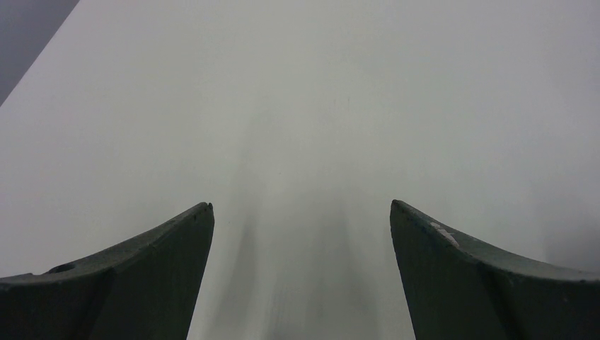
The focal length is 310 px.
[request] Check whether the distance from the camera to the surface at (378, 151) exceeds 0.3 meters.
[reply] Nope
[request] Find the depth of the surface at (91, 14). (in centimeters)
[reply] 31.2
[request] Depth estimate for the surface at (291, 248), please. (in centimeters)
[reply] 19.9
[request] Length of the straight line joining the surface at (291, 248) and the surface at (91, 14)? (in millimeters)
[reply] 319
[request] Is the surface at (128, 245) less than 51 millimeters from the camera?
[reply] Nope
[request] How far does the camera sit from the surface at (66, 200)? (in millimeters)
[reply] 214
